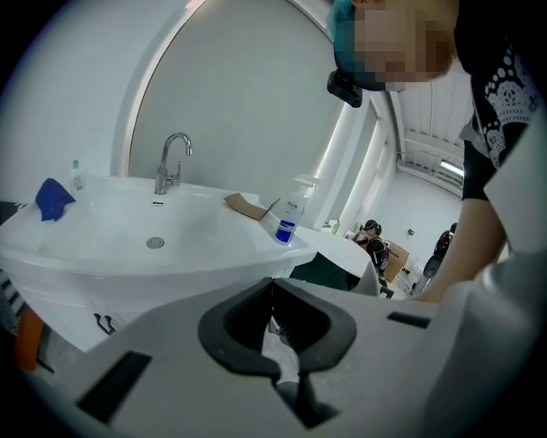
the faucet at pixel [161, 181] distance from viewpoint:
41.8cm.
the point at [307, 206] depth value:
143.6cm.
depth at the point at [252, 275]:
29.9cm.
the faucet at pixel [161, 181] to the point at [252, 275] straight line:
50.6cm.
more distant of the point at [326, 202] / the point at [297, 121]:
The point at [326, 202].
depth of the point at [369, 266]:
48.5cm.
